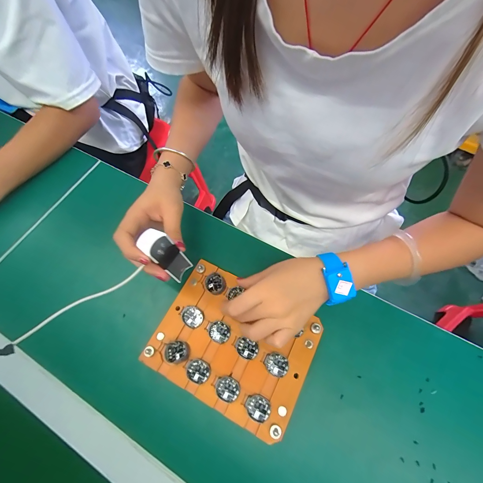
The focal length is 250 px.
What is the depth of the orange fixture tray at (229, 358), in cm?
31.9
